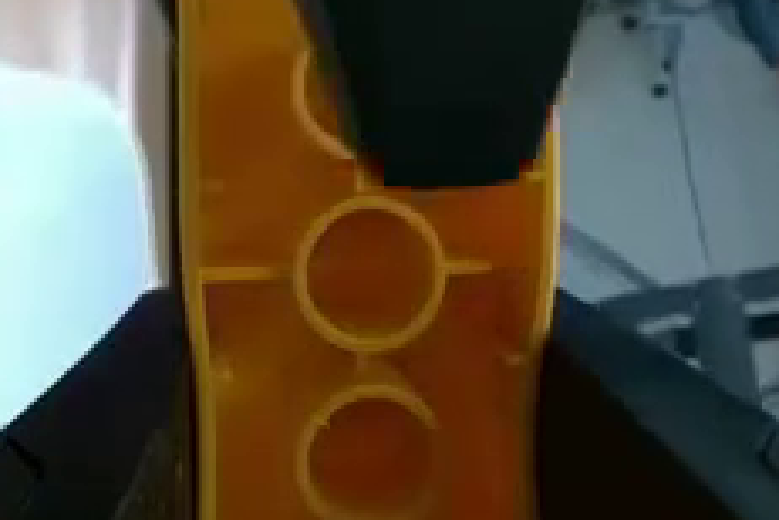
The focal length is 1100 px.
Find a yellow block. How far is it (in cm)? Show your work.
Position in the image: (369, 288)
Edge pixels: (188, 277), (552, 272)
Apparent span = sqrt((552 - 188)^2 + (277 - 272)^2) = 364 px
True span ≈ 3.0 cm
Distance = focal length * true span / apparent span = 1100 * 3.0 / 364 = 9.1 cm
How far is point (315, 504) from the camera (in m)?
0.090
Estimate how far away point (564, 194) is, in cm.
351.3
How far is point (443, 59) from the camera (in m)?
0.067
